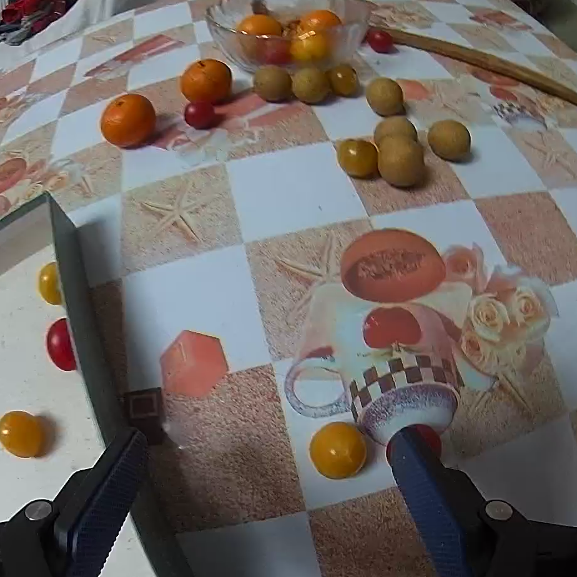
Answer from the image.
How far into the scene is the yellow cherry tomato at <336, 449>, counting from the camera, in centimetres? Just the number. 13.2
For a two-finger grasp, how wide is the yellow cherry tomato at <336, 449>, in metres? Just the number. 0.022
